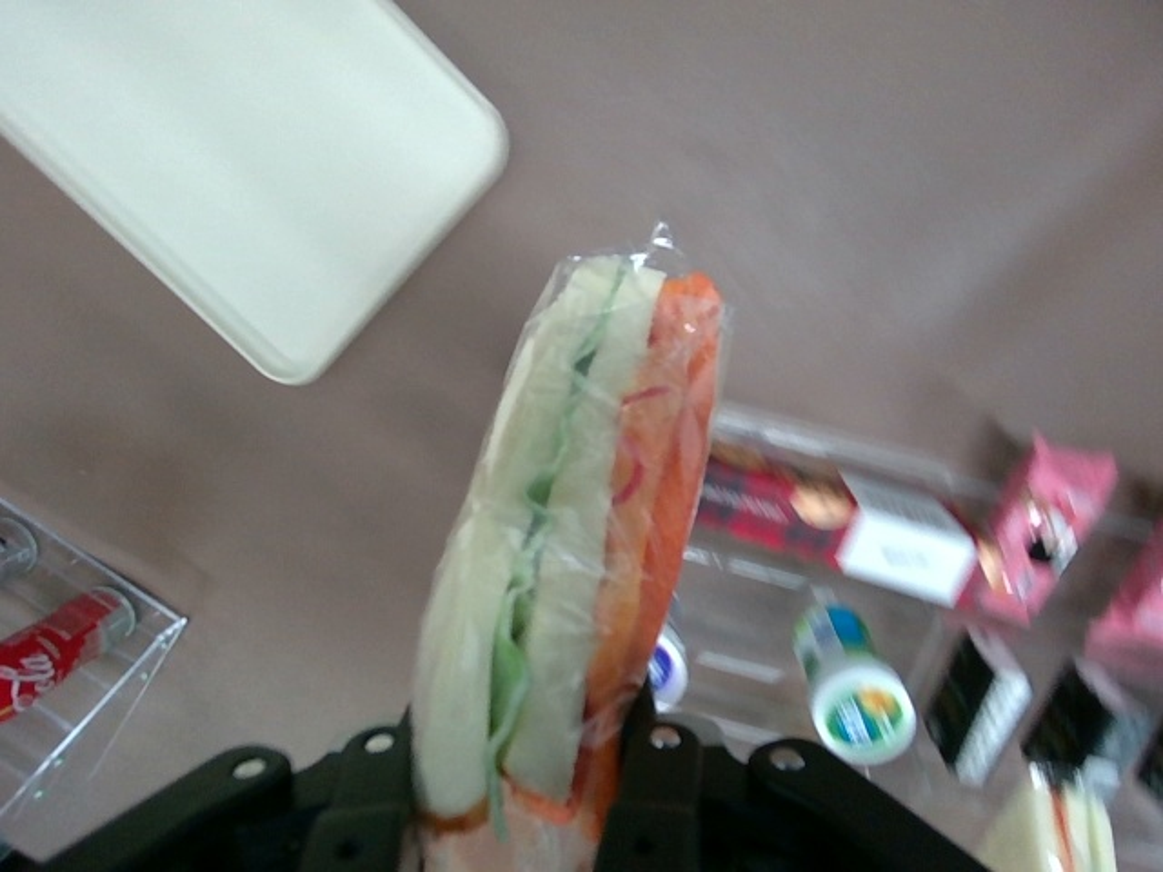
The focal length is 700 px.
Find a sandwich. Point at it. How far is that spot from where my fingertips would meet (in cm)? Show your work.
Where the fingertips would meet: at (545, 677), depth ≈ 15.5 cm
Sandwich: at (566, 545), depth ≈ 12.6 cm
Ahead = object depth - fingertip depth = 12.6 - 15.5 = -2.9 cm
Right of the fingertips ≈ 0.6 cm
Down from the fingertips ≈ -3.4 cm
Straight-line distance = √(ahead² + right² + down²) = √((-2.9)² + 0.6² + (-3.4)²) = 4.5 cm
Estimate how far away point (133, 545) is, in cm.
60.1
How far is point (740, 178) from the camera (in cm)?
48.8
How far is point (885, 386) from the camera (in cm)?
51.4
